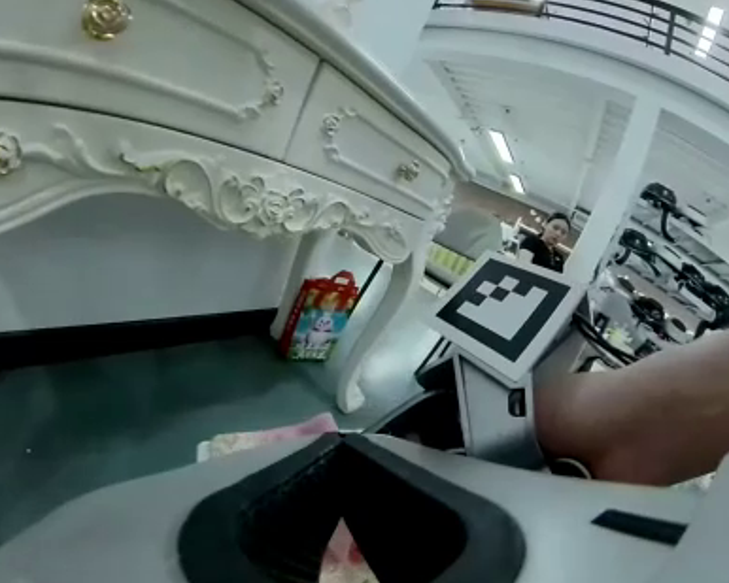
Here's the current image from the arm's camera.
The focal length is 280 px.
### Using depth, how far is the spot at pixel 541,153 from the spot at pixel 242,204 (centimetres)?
About 527.5 cm

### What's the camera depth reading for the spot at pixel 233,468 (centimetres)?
About 7.4 cm

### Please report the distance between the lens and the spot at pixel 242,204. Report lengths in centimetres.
About 26.7 cm

